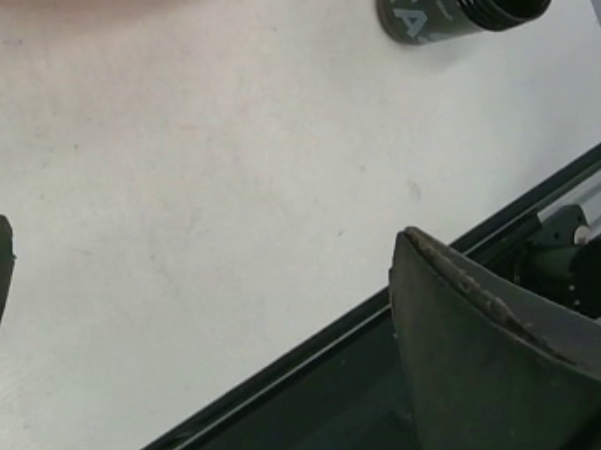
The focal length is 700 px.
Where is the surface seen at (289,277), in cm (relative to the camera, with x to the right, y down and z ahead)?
(-0.9, 3.8, 52.3)

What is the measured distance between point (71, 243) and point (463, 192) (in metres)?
0.351

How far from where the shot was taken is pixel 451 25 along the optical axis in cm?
53.2

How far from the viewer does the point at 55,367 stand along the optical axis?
42.2 cm

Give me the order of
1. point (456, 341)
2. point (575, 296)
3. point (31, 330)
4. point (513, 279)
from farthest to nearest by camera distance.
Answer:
point (513, 279), point (575, 296), point (31, 330), point (456, 341)

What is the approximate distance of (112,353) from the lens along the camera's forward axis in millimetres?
443

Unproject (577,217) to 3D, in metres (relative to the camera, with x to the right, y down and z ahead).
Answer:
(0.266, -0.009, 0.709)

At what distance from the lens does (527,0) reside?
53.1cm

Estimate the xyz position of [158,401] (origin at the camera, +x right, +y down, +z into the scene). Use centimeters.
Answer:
(-9.3, 11.5, 46.0)

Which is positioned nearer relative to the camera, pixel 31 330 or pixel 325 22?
pixel 31 330

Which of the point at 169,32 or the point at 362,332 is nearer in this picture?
the point at 169,32

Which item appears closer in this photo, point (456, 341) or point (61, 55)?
point (456, 341)

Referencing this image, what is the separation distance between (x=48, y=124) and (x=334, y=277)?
0.796 ft

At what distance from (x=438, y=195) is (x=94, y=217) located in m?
0.305

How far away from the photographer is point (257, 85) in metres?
0.513

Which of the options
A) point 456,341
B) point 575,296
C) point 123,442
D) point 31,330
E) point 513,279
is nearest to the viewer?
point 456,341

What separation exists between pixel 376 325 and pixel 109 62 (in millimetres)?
289

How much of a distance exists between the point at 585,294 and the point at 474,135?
0.163 metres

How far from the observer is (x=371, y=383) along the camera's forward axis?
1.841 feet

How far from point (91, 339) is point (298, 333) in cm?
15.8

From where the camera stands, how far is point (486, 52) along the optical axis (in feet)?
2.164

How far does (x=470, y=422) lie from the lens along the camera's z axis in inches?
4.21

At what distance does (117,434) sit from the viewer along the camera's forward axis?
1.454 ft
